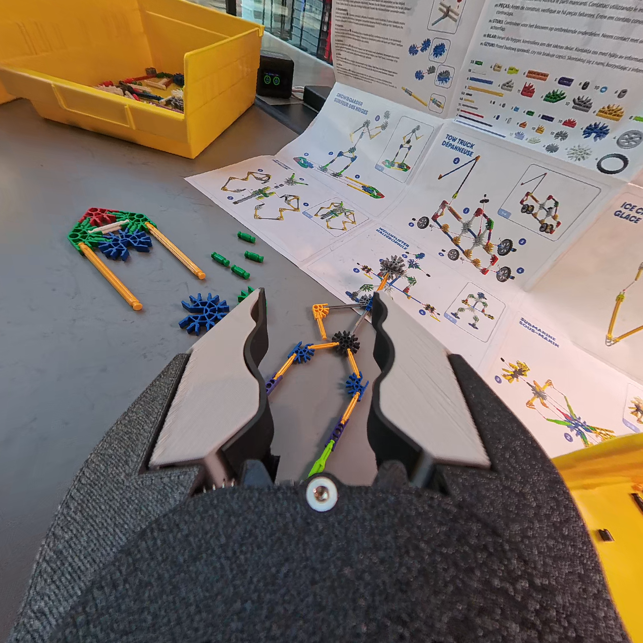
1. Camera-to-spot at (0, 137) range? Answer in a sentence.
That's 0.291m.
2. From the camera's point of view, which is nearer: the spot at (233, 4) or the spot at (91, 171)? Answer in a sentence.
The spot at (91, 171) is nearer the lens.
3. depth of the spot at (195, 263)
Tell me briefly.
About 0.242m.
4. Work out how far the spot at (212, 204) is from the camera's viewpoint. Tell me briefly.
About 0.297m from the camera.
5. Could you work out the distance between the spot at (212, 204) and the spot at (0, 137)? Tell me briefly.
About 0.237m.
